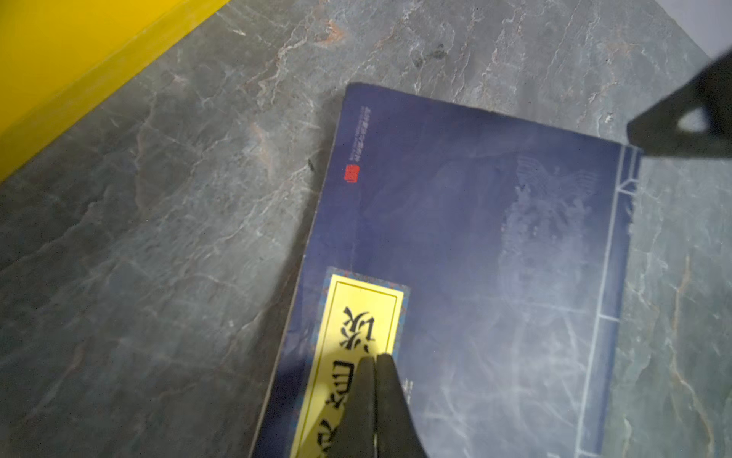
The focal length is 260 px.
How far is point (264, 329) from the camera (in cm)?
10.2
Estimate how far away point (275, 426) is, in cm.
8.7
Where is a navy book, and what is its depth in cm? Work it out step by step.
Pixel: (463, 269)
Edge pixels: (301, 269), (615, 339)
Size in pixels = sqrt((615 - 301)**2 + (339 - 269)**2) = 322 px
Physical size ~ 12.6 cm
Depth = focal length * physical size / size in pixels = 260 * 12.6 / 322 = 10.2 cm
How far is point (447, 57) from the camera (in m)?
0.16
